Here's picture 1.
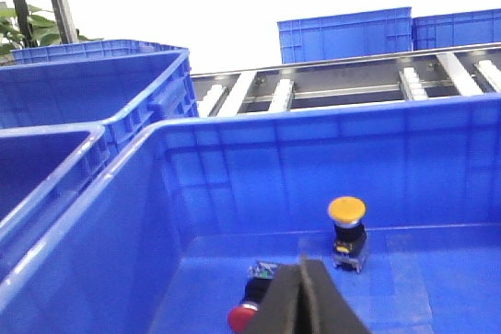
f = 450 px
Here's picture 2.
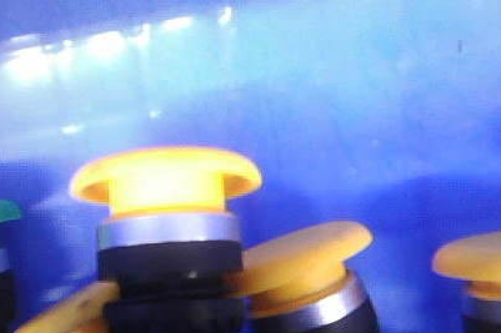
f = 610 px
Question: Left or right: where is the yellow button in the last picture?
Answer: Left.

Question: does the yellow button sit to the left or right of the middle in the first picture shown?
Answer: Right.

